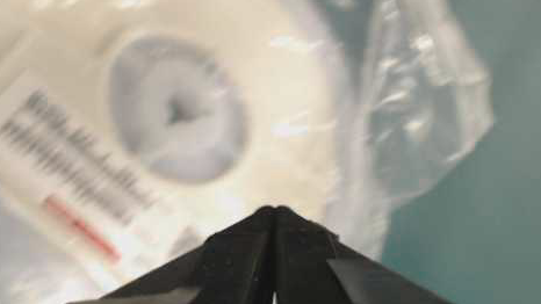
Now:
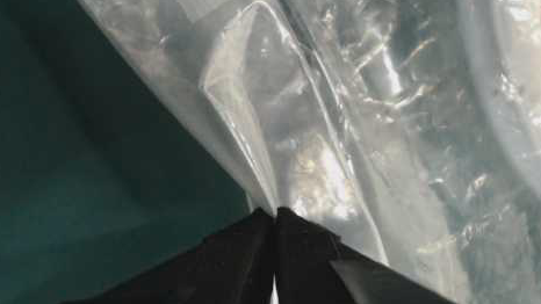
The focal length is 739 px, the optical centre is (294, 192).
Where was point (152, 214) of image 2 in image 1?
out of view
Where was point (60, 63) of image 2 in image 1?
out of view
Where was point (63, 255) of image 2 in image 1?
out of view
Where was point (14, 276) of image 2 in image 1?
out of view
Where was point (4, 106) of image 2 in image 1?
out of view
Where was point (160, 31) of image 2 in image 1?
out of view
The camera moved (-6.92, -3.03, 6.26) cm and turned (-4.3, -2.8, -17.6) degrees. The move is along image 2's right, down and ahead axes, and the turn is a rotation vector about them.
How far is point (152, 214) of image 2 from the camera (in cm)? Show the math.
Same point in image 1: out of view, so can't triangulate
Depth by eye ≈ 15.2 cm
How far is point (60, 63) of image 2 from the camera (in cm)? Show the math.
Same point in image 1: out of view, so can't triangulate
Depth by eye ≈ 13.9 cm
